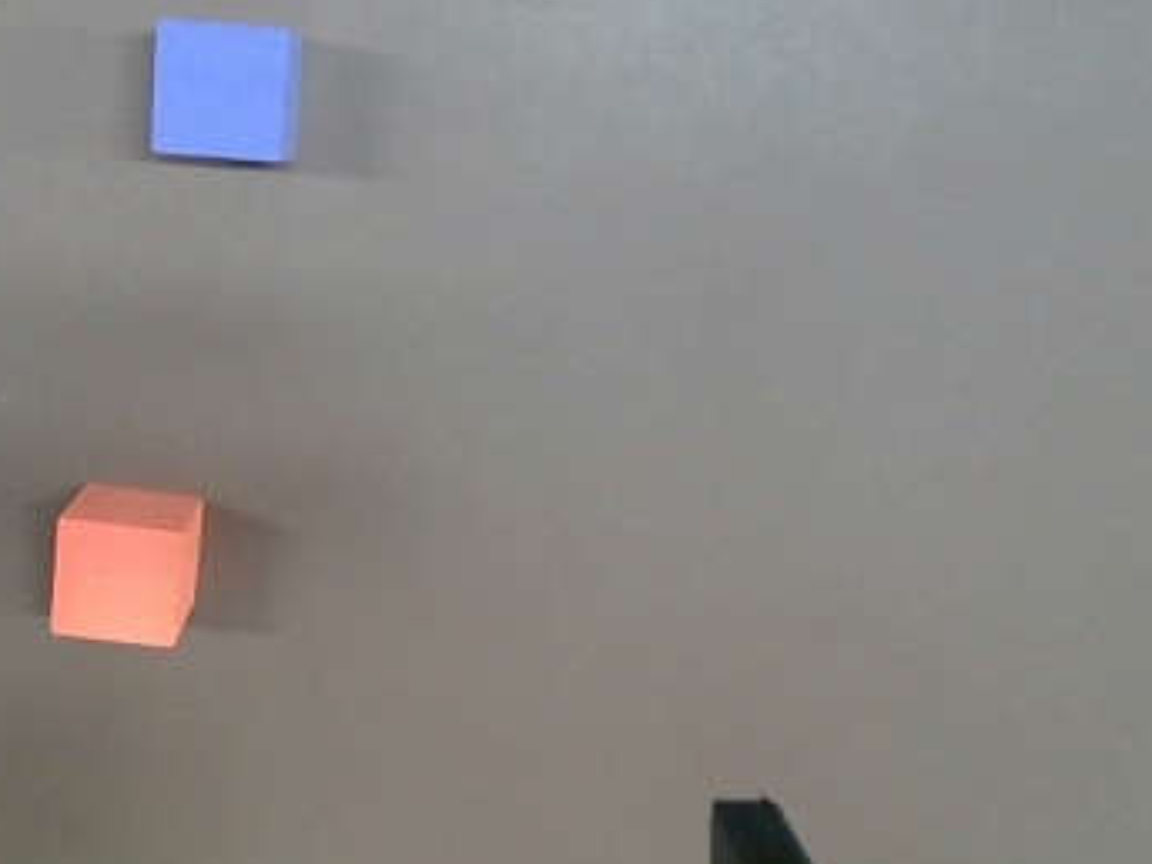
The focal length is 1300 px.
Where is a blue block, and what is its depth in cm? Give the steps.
Position in the image: (226, 78)
Edges: (156, 87), (296, 96)
Span in pixels = sqrt((296 - 156)**2 + (96 - 87)**2) = 140 px
Physical span ~ 6.4 cm
Depth = focal length * physical span / span in pixels = 1300 * 6.4 / 140 = 59.4 cm
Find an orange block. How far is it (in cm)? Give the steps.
Position in the image: (128, 540)
Edges: (116, 642), (133, 489)
Span in pixels = sqrt((133 - 116)**2 + (642 - 489)**2) = 154 px
Physical span ~ 7.7 cm
Depth = focal length * physical span / span in pixels = 1300 * 7.7 / 154 = 65.0 cm
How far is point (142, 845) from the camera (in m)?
0.723
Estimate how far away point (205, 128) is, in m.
0.590
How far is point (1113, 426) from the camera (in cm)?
66.2
